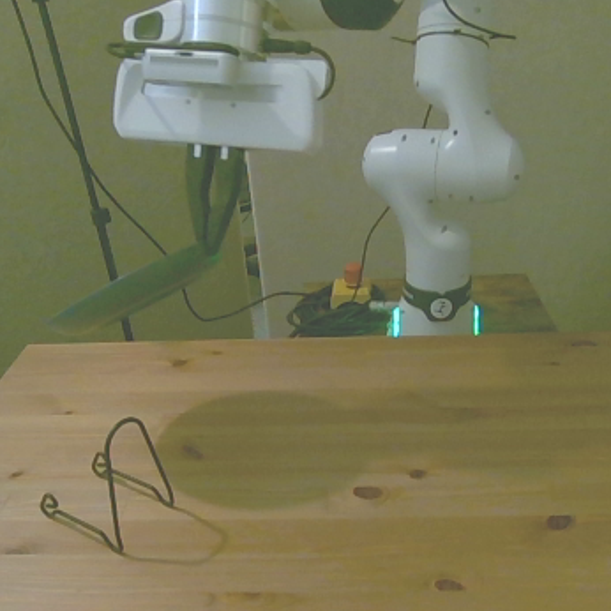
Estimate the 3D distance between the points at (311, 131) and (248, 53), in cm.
9.2
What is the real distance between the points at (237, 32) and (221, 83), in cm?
4.6
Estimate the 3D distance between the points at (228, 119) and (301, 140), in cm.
7.2
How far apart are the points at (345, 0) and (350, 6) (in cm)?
0.6
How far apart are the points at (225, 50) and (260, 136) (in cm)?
7.8
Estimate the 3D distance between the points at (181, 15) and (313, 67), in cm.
12.2
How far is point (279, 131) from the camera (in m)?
0.610
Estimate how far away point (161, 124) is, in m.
0.638
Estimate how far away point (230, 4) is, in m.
0.583
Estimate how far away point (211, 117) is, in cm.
62.5
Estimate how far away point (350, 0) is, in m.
0.619
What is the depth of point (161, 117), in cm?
63.7
